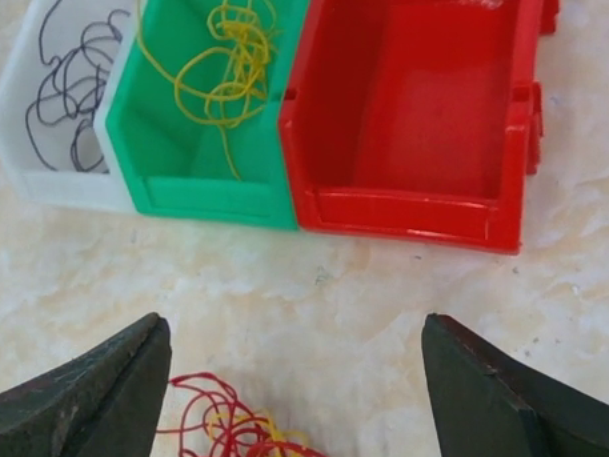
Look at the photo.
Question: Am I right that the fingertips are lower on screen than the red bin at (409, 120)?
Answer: Yes.

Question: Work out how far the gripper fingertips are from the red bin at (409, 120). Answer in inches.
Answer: I'd put it at 9.2 inches.

